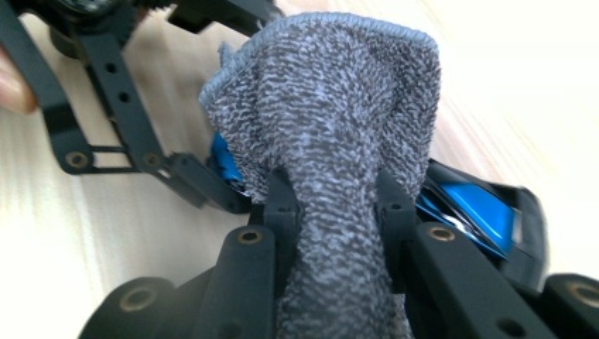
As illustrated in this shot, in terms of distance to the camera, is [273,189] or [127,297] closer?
[127,297]

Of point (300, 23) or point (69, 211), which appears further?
point (69, 211)

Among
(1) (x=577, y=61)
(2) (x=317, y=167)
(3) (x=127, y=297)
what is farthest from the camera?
(1) (x=577, y=61)

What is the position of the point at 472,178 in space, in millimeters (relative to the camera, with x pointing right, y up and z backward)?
(76, -4, -134)

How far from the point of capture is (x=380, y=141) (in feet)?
0.320

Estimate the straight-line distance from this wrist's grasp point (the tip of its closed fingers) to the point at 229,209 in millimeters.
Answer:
45

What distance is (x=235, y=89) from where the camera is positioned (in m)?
0.094

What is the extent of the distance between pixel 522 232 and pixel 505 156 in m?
0.067

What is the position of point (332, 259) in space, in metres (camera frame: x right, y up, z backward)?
(0.008, -0.021, -0.070)

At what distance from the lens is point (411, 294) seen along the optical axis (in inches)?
2.77

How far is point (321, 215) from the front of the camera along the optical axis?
75 mm

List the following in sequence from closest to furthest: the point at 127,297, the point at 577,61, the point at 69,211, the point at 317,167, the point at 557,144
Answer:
the point at 127,297 < the point at 317,167 < the point at 69,211 < the point at 557,144 < the point at 577,61

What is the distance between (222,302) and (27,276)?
13.9cm

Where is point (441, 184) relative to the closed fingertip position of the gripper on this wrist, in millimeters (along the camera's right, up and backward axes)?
(53, 0, -21)

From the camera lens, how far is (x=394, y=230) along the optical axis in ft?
0.244

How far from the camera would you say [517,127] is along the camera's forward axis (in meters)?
0.183

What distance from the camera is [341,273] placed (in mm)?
69

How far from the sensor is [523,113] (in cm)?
18.8

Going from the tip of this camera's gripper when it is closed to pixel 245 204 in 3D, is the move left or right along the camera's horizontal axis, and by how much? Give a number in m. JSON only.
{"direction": "left", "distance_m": 0.032}

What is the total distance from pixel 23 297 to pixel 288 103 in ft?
0.475

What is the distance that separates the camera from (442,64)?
20.0 cm

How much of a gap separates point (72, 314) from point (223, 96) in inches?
4.61

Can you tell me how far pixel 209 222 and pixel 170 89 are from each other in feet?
0.278

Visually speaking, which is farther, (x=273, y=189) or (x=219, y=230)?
(x=219, y=230)

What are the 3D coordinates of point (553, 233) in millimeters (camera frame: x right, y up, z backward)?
(132, -34, -158)

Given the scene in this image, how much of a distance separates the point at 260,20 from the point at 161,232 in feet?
0.364

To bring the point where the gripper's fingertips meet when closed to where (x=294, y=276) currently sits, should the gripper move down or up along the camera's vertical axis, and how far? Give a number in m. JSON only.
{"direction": "down", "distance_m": 0.018}
